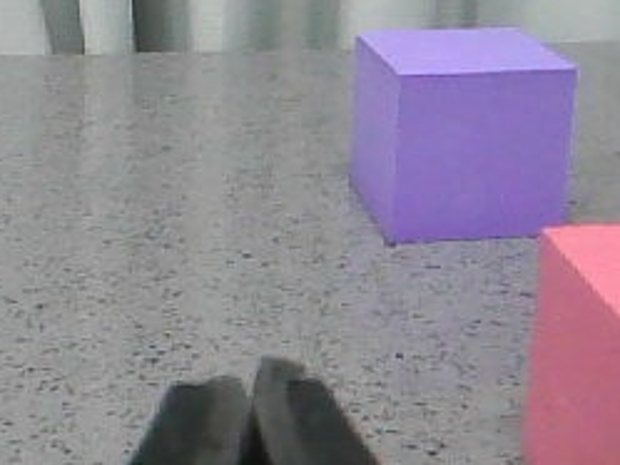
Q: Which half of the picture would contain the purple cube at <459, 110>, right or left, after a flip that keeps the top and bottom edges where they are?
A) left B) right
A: A
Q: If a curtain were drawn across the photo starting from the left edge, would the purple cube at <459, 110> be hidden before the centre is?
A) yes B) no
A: B
